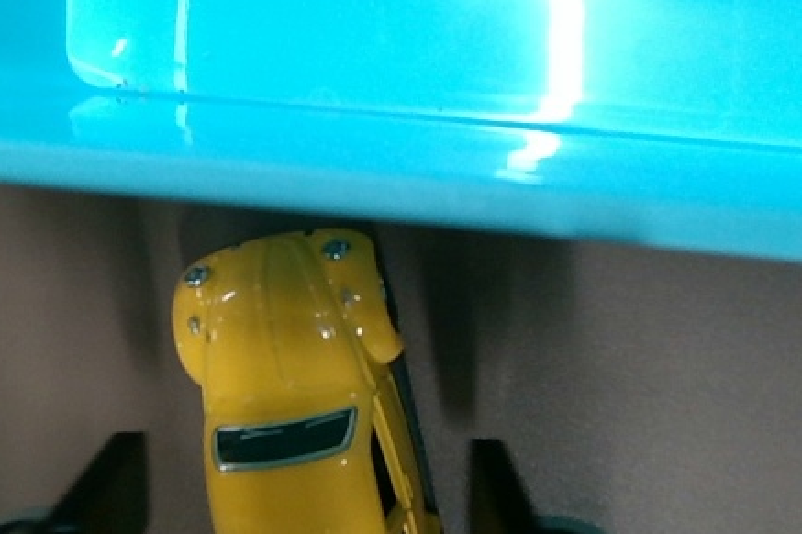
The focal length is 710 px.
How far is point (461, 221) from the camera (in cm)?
9.5
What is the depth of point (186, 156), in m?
0.100
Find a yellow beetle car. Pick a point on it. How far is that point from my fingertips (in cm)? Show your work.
Where the fingertips would meet: pixel (307, 491), depth: about 16.4 cm
Yellow beetle car: pixel (287, 338), depth: about 15.0 cm
Forward = object depth - fingertip depth = 15.0 - 16.4 = -1.4 cm
Right of the fingertips: about -0.3 cm
Down from the fingertips: about -3.8 cm
Distance = sqrt(forward^2 + right^2 + down^2) = sqrt((-1.4)^2 + (-0.3)^2 + (-3.8)^2) = 4.1 cm
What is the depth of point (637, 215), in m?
0.091
